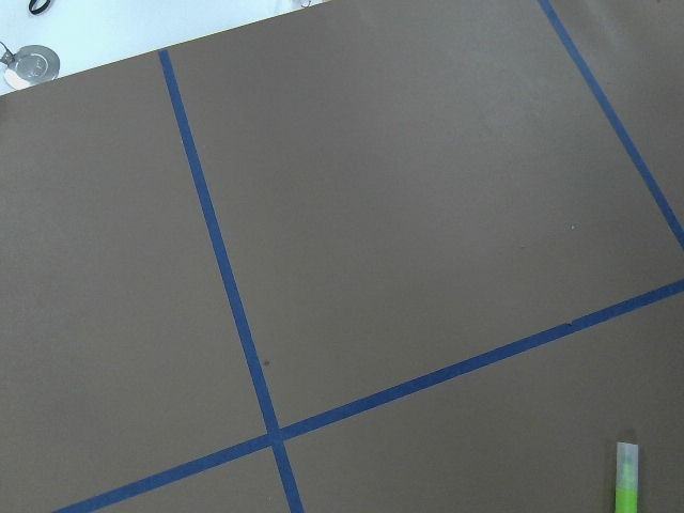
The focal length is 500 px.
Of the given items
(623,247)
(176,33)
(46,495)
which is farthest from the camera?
(176,33)

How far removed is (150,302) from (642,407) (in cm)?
43.2

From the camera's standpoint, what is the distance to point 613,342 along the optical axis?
43.0cm

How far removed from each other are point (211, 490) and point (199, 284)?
0.17 metres

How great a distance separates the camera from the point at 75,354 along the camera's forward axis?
42.9 cm

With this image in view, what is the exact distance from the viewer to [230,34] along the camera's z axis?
52.3 centimetres

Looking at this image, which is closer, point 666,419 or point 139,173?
point 666,419

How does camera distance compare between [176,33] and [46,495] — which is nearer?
[46,495]

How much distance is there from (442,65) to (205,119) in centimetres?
24.8

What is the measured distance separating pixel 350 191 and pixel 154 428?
10.56 inches

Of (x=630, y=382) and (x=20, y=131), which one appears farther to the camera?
(x=20, y=131)

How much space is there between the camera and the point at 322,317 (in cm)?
43.7

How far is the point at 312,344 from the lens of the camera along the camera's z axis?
0.43m

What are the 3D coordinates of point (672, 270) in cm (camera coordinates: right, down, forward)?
(30.0, 1.1, 44.8)

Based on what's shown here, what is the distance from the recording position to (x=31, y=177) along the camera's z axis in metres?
0.48

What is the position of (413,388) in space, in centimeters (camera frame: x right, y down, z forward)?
(6.0, 11.0, 42.0)

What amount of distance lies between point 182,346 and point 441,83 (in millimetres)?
358

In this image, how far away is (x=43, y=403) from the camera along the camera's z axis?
0.42 metres

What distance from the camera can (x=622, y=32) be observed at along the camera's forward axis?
1.714 ft

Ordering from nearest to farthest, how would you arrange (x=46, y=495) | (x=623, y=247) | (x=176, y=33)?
(x=46, y=495), (x=623, y=247), (x=176, y=33)

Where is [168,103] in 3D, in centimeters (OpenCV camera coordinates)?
(-17.5, -15.7, 49.9)

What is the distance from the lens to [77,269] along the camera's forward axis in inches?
17.72

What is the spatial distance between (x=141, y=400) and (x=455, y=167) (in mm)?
353
